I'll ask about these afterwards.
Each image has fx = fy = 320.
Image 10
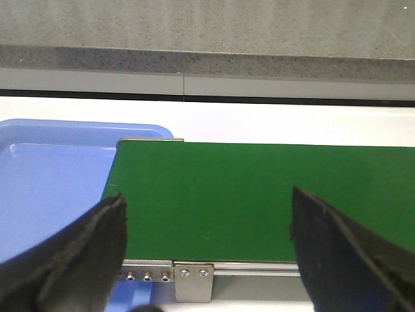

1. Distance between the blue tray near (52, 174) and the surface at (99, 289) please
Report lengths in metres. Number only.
0.375
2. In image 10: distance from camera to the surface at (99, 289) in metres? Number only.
0.088
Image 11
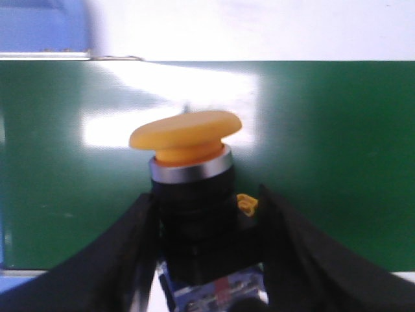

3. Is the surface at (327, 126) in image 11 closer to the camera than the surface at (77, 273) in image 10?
No
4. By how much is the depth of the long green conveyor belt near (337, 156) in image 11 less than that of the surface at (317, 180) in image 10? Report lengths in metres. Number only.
0.115
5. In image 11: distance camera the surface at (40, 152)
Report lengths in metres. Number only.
0.226
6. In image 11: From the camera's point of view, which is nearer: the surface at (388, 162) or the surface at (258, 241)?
surface at (258, 241)
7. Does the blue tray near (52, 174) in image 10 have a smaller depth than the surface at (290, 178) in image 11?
No
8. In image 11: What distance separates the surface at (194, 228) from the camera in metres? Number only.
0.107
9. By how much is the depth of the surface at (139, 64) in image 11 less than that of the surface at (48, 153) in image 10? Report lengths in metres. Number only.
0.227
